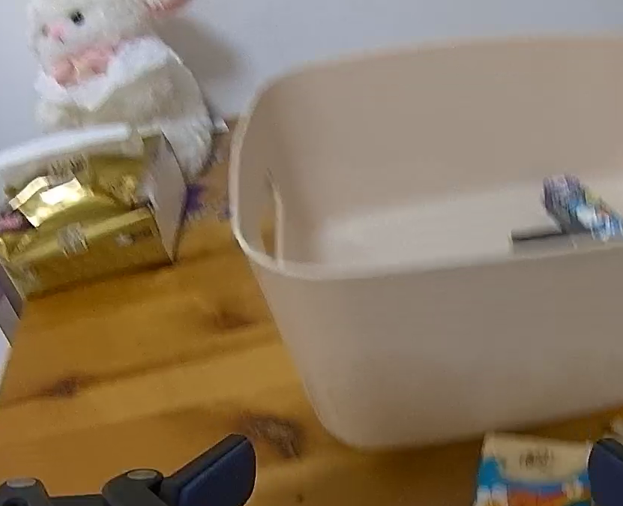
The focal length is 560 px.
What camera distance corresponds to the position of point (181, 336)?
33.3cm

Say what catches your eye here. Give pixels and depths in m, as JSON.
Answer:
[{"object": "beige plastic bin", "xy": [573, 315], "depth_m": 0.172}, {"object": "small colourful packet", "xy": [585, 205], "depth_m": 0.315}, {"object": "white plush rabbit", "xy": [112, 46], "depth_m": 0.420}, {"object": "gold bag", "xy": [75, 229], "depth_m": 0.374}, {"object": "wooden table", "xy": [139, 360], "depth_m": 0.324}]

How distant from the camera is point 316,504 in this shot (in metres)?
0.23

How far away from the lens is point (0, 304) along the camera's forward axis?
56.2 cm

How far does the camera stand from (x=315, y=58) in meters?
0.56

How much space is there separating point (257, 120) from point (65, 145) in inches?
6.30

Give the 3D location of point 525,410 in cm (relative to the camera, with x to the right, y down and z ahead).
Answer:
(8.8, 6.5, 21.4)

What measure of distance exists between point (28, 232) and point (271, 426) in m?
0.24

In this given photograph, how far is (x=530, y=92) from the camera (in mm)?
327

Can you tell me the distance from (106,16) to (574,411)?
1.415 ft

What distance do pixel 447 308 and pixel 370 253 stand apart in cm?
18.9

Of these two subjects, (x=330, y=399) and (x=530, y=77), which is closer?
(x=330, y=399)

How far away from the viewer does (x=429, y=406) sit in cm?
20.9

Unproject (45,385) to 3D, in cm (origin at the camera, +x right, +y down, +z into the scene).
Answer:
(-17.4, 7.8, 32.4)

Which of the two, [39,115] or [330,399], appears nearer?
[330,399]

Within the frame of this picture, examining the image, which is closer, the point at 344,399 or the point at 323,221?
the point at 344,399

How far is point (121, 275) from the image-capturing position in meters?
0.40

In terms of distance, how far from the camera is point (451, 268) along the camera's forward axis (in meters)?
0.16
